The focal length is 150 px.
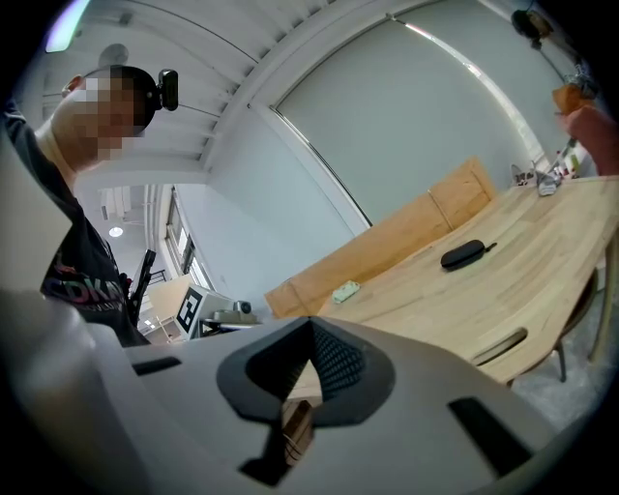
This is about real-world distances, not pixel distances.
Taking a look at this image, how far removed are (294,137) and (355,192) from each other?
65.1cm

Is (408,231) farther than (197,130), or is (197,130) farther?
(197,130)

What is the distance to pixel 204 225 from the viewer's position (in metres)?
1.897

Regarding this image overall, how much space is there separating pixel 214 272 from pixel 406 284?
2434mm

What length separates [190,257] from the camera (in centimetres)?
308.5

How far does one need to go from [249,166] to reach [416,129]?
4.878 feet

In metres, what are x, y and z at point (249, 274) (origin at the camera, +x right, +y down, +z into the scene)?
(-0.697, 0.350, 1.587)

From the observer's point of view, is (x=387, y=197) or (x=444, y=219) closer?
(x=444, y=219)

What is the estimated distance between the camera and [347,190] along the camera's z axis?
107.0 cm

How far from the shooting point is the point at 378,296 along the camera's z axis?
0.603 meters

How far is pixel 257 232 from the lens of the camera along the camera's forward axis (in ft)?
4.547

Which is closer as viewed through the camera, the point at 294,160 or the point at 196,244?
the point at 294,160

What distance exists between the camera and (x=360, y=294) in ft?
2.444

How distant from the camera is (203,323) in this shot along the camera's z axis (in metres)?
0.146

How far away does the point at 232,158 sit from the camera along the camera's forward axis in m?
1.366

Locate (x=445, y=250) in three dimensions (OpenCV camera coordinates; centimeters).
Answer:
(62.2, 3.3, 52.2)

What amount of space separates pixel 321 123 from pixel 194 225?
7.899 feet
